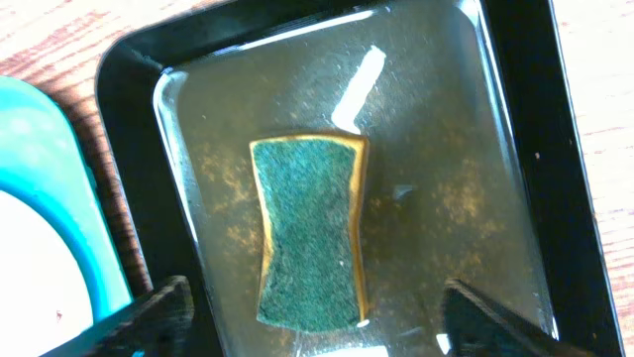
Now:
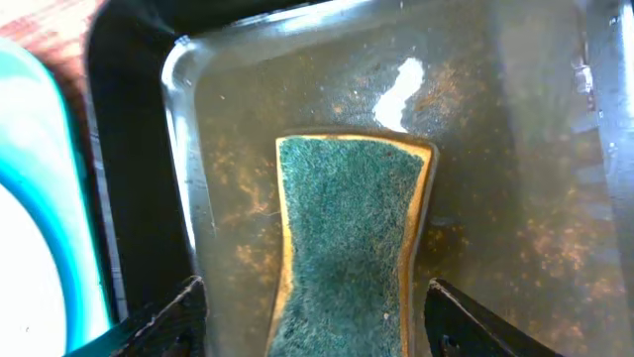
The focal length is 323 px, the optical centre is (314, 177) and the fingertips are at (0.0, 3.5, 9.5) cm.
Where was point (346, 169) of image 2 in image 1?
[302, 161]
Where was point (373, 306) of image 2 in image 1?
[331, 256]
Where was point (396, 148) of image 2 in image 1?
[336, 143]
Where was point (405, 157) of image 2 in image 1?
[342, 149]
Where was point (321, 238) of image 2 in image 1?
[289, 212]
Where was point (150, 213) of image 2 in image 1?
[157, 209]
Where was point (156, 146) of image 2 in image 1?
[155, 156]
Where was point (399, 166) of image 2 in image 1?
[338, 156]
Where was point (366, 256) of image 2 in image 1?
[322, 222]
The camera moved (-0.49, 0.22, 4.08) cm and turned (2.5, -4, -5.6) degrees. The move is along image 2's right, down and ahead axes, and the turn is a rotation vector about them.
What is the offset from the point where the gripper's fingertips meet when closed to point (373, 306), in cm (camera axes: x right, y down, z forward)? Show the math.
Same point in image 1: (331, 256)
Lens distortion: small
With the camera's turn undone = (331, 256) rotated by (-2.5, 4, 5.6) degrees = (345, 274)
Shift in y = 274 - 306 = -32 px
Pixels from centre = 274 - 177 = 97 px
Depth = (focal length × move down - pixels from centre × move ahead) / shift = (323 × 0.22 - 97 × 4.08) / (-32) = (71.06 - 395.76) / (-32) = -324.7 / (-32) = 10.1 cm
Right of the camera = (x - centre x) × depth / focal length = (373 - 314) × 10.1 / 323 = 1.8 cm
Down from the camera = (y - centre y) × depth / focal length = (306 - 177) × 10.1 / 323 = 4.0 cm
From the fingertips = (right, down, depth) - fingertips = (1.8, 4.0, 10.1) - (0.0, 3.5, 9.5) = (1.8, 0.5, 0.6) cm
Between the fingers? yes
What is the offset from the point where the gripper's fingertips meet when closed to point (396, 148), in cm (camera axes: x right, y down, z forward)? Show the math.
Same point in image 1: (336, 143)
Lens distortion: small
With the camera's turn undone = (336, 143) rotated by (-2.5, 4, 5.6) degrees = (361, 160)
Shift in x = 361 - 396 = -35 px
Pixels from centre = 361 - 314 = 47 px
Depth = (focal length × move right - pixels from centre × move ahead) / shift = (323 × (-0.49) - 47 × 4.08) / (-35) = (-158.27 - 191.76) / (-35) = -350.03 / (-35) = 10.0 cm
Right of the camera = (x - centre x) × depth / focal length = (396 - 314) × 10.0 / 323 = 2.5 cm
Down from the camera = (y - centre y) × depth / focal length = (148 - 177) × 10.0 / 323 = -0.9 cm
From the fingertips = (right, down, depth) - fingertips = (2.5, -0.9, 10.0) - (0.0, 3.5, 9.5) = (2.5, -4.4, 0.5) cm
Between the fingers? no
